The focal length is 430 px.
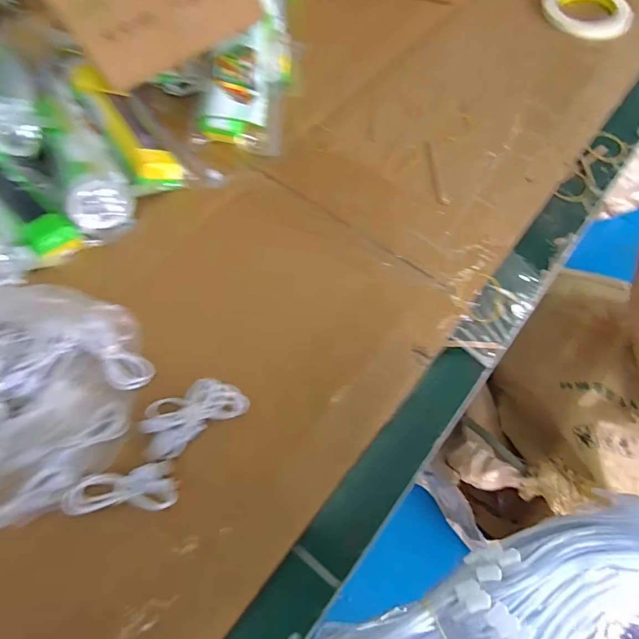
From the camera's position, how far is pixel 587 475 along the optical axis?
2.628ft

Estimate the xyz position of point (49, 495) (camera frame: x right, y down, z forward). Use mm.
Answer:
(-193, 126, 309)

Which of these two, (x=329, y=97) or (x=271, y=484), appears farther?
(x=329, y=97)

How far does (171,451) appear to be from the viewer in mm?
323

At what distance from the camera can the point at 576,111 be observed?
1.667 ft

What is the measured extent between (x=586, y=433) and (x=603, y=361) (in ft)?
0.730

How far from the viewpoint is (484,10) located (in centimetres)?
59.4

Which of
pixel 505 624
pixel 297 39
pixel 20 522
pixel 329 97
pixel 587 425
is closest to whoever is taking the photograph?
pixel 505 624

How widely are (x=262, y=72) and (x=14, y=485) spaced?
0.445m

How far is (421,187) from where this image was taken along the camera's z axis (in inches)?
17.66

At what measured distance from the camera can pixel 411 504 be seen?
3.238 feet

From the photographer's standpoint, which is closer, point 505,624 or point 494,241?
point 505,624

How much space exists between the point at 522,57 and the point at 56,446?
667mm

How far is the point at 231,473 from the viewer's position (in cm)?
33.1

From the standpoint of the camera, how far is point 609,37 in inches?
22.21

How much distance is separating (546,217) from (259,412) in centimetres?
36.1

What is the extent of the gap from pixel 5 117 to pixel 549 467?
959 millimetres

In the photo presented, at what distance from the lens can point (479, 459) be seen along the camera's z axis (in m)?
0.857

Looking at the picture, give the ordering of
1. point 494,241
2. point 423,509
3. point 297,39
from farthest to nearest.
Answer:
point 423,509 > point 297,39 > point 494,241

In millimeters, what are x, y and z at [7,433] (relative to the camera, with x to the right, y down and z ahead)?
(-240, 87, 332)

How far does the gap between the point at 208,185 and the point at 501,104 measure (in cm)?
35.4

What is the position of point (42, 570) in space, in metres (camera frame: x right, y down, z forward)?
(-0.189, 0.171, 0.294)

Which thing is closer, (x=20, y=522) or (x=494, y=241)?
(x=20, y=522)
